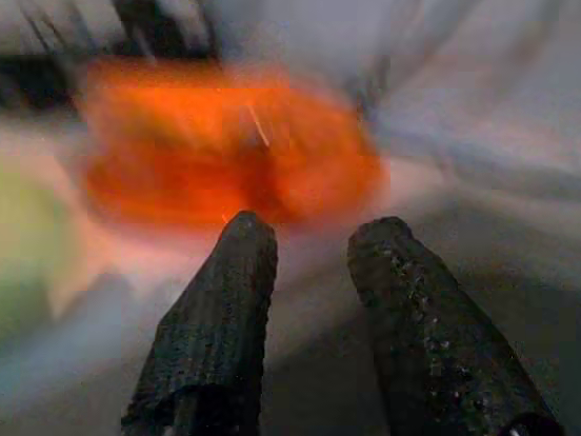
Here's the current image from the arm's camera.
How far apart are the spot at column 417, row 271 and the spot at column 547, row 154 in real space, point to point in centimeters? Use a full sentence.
The segment joining the spot at column 417, row 271 and the spot at column 547, row 154 has a length of 31.7 centimeters.
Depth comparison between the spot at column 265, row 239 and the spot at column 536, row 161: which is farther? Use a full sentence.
Checking the spot at column 265, row 239 against the spot at column 536, row 161, the farther from the camera turns out to be the spot at column 536, row 161.
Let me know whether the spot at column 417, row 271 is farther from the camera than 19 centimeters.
No.
